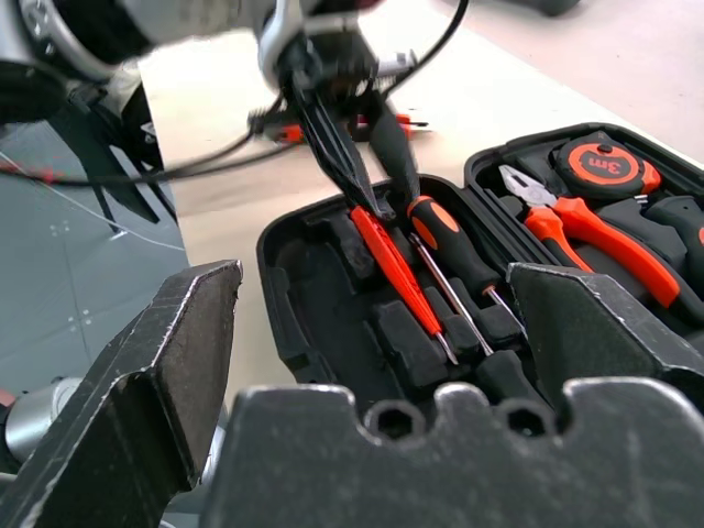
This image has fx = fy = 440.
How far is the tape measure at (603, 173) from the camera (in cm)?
29.5
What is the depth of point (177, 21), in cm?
23.5
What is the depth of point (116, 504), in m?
0.06
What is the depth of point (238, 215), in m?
0.33
